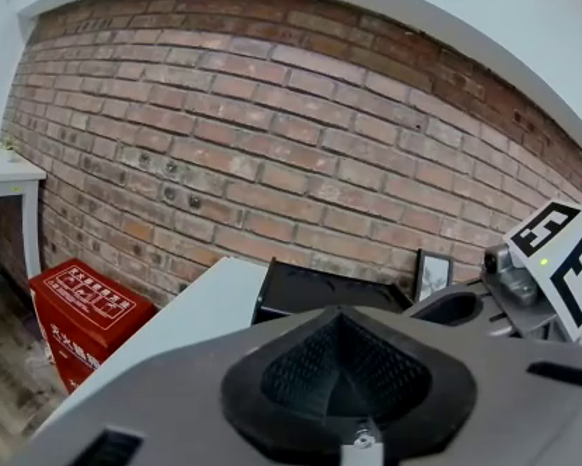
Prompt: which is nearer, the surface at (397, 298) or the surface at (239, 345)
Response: The surface at (239, 345)

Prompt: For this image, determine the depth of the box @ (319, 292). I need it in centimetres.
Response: 32.5 centimeters

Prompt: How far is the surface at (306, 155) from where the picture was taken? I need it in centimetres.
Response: 45.8 centimeters

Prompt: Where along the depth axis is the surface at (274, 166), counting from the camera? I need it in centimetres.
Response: 47.1 centimeters

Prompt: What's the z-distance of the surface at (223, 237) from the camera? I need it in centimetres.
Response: 52.2 centimeters

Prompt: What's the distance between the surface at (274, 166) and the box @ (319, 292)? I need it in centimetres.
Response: 29.6 centimeters

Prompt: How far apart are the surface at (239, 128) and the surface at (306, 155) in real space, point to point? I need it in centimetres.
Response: 17.4 centimeters

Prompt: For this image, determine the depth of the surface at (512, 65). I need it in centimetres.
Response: 23.7 centimeters

